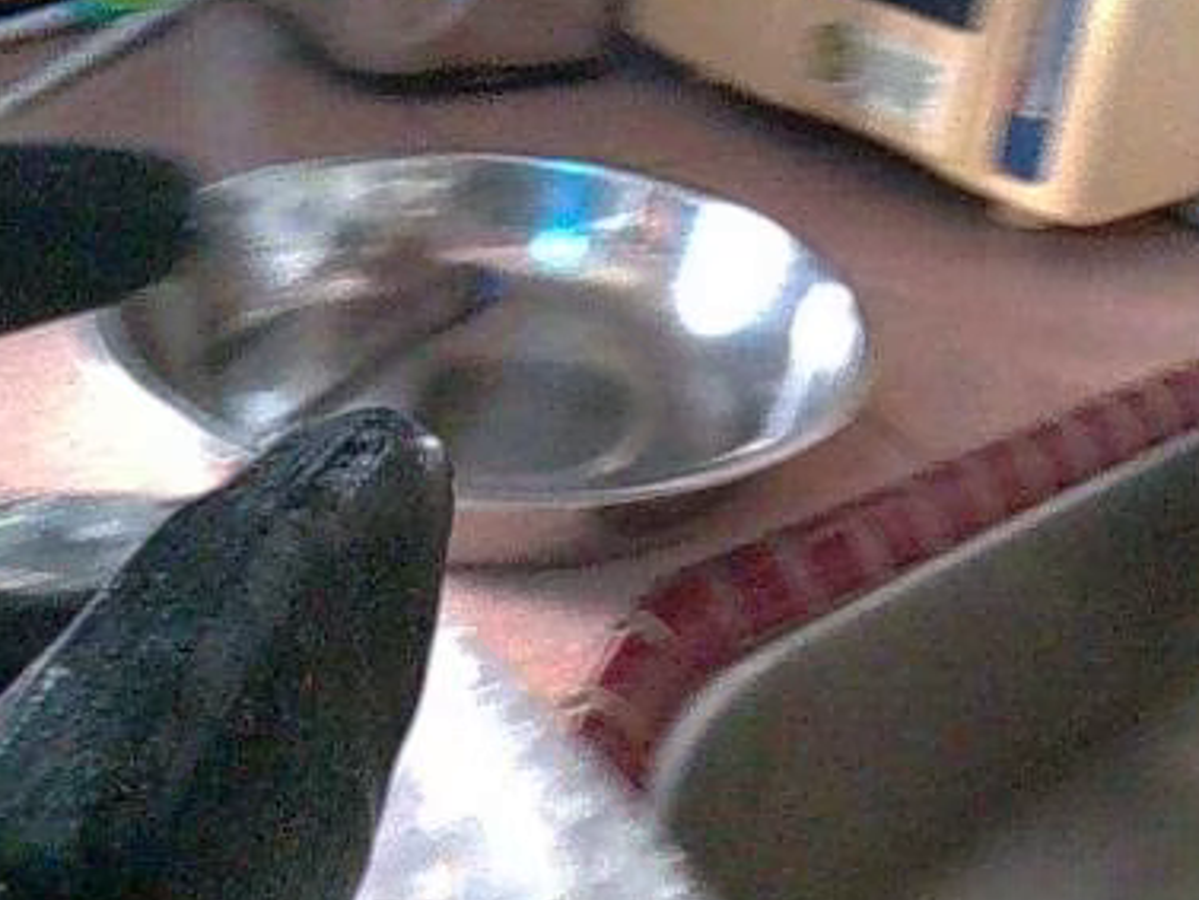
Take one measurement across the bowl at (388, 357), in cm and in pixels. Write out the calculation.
Physical size: about 14.7 cm
Opposite edges: (112, 357), (866, 357)
Size in the image = 866 - 112 = 754 px
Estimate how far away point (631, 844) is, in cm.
15.2
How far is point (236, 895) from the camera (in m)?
0.065
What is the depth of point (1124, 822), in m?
0.388
